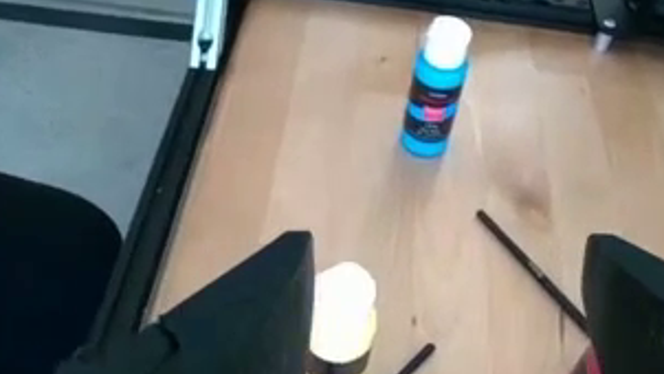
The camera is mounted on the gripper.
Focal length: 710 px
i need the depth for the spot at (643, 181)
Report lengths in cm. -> 49.2
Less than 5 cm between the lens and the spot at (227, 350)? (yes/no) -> No
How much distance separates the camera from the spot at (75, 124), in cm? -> 165.2
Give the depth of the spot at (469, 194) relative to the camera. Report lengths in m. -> 0.476
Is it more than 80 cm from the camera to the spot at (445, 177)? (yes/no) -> No
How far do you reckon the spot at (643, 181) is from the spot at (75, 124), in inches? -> 55.6
